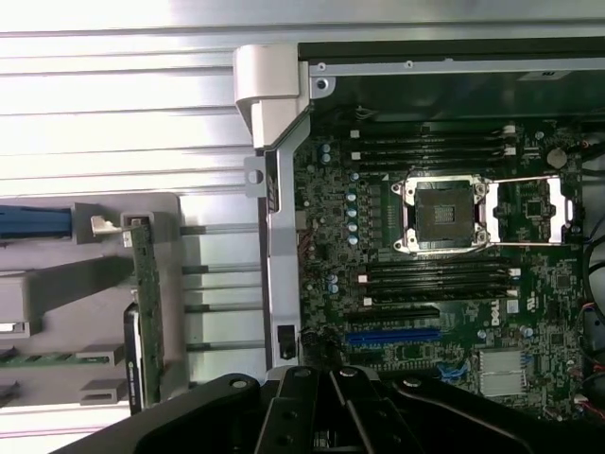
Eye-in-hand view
Query: How far into the scene is the motherboard near x=440, y=229, counting from the camera, in mm? Number only.
Result: 362
Query: What's the grasp width for the square CPU socket near x=444, y=210, in mm? Number only.
Result: 57
